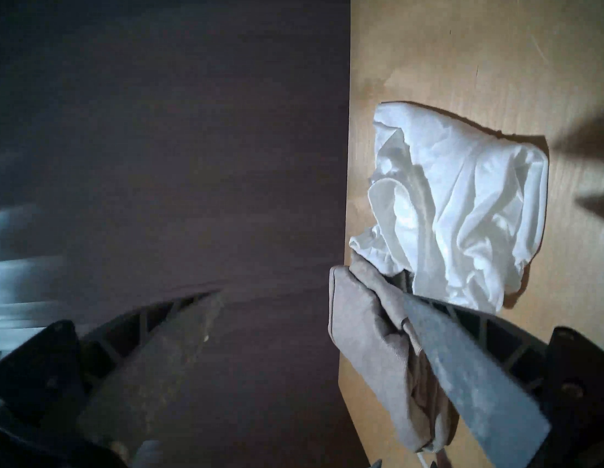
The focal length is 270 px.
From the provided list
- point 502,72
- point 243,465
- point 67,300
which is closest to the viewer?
point 502,72

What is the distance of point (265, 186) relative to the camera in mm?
1012

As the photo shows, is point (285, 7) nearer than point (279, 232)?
Yes

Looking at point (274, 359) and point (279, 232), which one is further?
point (274, 359)

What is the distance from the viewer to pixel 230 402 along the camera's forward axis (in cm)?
166.9

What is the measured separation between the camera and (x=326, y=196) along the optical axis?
1098 mm

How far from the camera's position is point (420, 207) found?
8.80 inches

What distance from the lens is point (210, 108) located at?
2.722 feet

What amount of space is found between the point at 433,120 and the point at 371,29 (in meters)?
0.20

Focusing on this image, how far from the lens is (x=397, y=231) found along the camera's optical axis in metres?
0.26

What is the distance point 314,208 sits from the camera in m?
1.11

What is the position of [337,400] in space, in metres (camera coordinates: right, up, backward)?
(0.266, -1.266, -1.947)

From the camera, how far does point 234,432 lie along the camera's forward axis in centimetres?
189.0

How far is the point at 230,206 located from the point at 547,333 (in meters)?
0.99

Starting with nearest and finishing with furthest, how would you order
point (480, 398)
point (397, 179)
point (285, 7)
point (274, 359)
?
1. point (480, 398)
2. point (397, 179)
3. point (285, 7)
4. point (274, 359)

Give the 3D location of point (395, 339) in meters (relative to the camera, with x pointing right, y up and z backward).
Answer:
(0.086, -0.098, -0.239)

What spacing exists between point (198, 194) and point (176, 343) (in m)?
0.97

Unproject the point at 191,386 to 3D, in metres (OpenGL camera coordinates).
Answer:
(-0.658, -0.901, -1.509)

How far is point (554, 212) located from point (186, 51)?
3.100ft

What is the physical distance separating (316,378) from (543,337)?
1.80 meters

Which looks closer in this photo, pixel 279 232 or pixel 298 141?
pixel 298 141

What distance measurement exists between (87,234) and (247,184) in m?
0.65

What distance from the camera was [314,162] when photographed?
1008 mm
